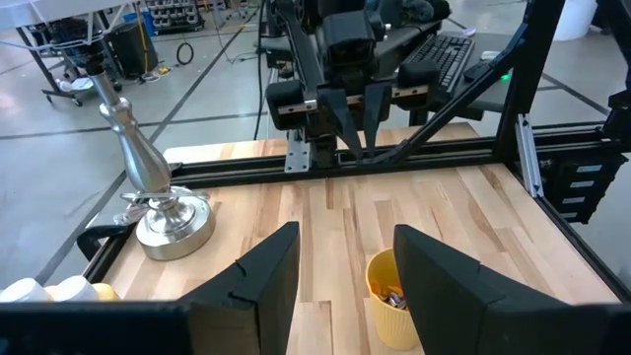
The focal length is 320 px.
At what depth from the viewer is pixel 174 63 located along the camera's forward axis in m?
4.262

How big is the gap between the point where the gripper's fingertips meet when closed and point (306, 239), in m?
0.430

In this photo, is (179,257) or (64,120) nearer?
(179,257)

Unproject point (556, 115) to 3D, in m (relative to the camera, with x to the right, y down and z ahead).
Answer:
(1.808, -0.492, 2.398)

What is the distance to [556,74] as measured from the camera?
296.4cm

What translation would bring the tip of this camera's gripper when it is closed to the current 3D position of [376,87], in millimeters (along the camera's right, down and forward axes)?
(50, -116, 222)

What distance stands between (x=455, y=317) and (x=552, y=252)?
510 millimetres

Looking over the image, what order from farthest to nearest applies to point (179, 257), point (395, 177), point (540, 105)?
1. point (540, 105)
2. point (395, 177)
3. point (179, 257)

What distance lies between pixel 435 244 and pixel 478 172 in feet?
2.002

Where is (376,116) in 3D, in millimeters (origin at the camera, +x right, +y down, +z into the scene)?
(60, -66, 330)

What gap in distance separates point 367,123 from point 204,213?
35.5 centimetres

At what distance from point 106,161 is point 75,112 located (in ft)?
4.147

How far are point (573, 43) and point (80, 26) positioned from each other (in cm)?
467.6

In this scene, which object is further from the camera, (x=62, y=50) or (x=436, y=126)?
(x=436, y=126)

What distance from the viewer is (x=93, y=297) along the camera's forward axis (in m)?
0.299

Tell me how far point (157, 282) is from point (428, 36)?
1.030 metres

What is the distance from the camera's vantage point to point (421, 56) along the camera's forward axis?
0.892m

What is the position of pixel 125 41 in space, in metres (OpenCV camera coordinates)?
(-2.263, -1.631, 3.716)

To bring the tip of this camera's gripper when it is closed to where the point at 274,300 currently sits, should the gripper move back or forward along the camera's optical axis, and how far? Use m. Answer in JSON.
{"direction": "back", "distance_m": 0.038}

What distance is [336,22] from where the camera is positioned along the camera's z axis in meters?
0.304

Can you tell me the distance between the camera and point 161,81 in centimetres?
378.0

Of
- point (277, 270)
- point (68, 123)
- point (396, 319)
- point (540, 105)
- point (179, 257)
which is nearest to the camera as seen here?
point (277, 270)

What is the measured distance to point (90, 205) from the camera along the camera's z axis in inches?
80.49

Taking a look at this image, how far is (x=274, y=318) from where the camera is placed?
0.237 ft

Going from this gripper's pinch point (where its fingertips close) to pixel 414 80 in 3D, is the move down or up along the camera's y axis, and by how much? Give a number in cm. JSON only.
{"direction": "up", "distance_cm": 12.8}

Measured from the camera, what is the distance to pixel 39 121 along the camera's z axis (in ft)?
10.254

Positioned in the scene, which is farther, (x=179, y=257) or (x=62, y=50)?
(x=179, y=257)
